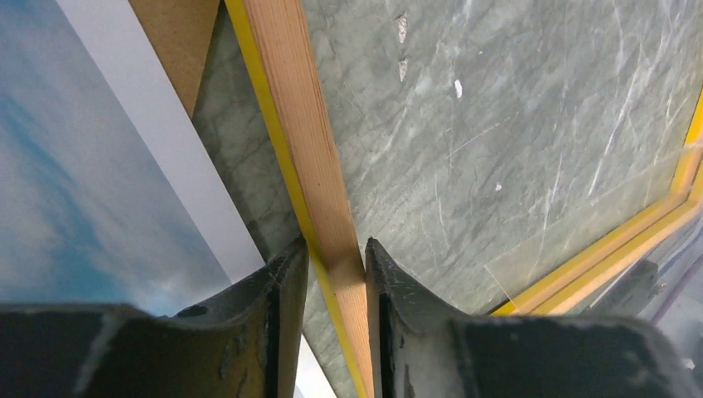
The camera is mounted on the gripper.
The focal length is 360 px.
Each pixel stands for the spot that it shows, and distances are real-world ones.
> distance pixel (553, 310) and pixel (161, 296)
251 millimeters.
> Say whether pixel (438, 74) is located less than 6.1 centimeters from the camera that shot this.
Nope.
